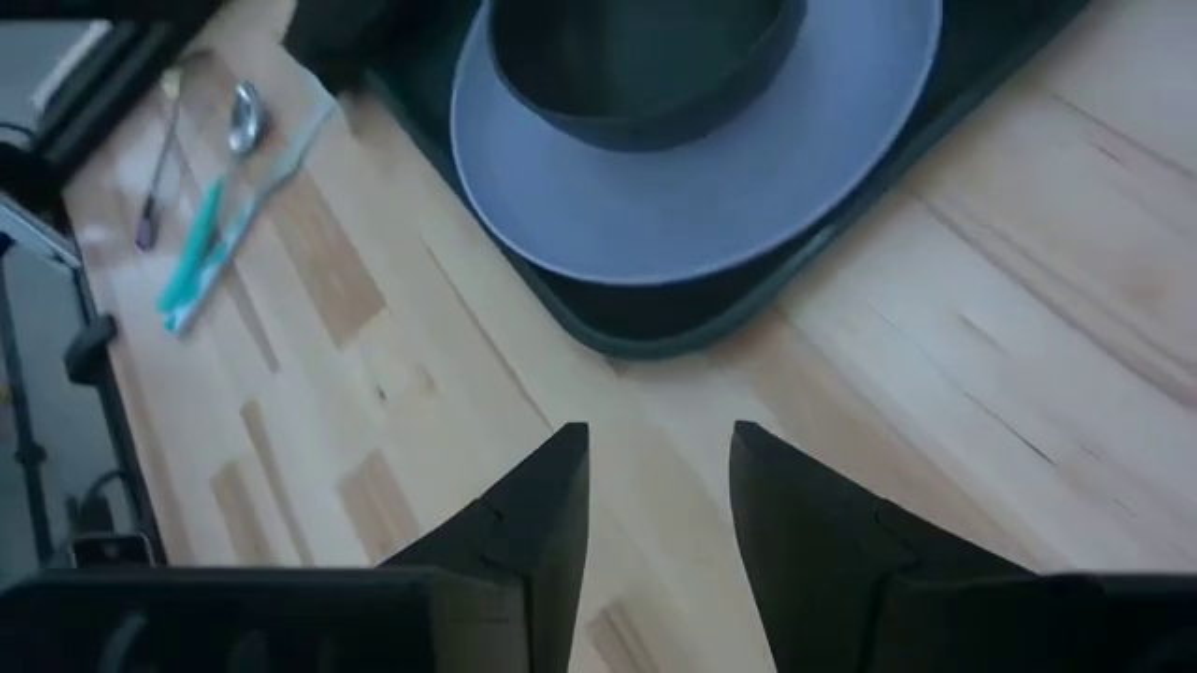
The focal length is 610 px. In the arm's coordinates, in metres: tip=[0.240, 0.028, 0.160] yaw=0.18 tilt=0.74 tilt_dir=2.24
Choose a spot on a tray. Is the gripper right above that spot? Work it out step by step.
Tray: at (642, 324)
Going straight down, the gripper lands at: (785, 486)
Offset right in the picture ≈ -0.059 m
Offset up in the picture ≈ 0.076 m
Picture right, in the arm's axes = (cos(yaw), sin(yaw)) = (cos(0.18), sin(0.18)) = (0.984, 0.179)
Picture up, in the arm's axes = (-sin(yaw), cos(yaw)) = (-0.179, 0.984)
Move = offset right · picture right + offset up · picture up = -0.059 · (0.984, 0.179) + 0.076 · (-0.179, 0.984) = (-0.072, 0.064) m
Goal = tip + move = (0.240, 0.028) + (-0.072, 0.064) = (0.168, 0.092) m
Length of the move = √((-0.072)² + 0.064²) = 0.096 m
Lined up (within 0.02 m)? 0.096 ≥ 0.02, so no
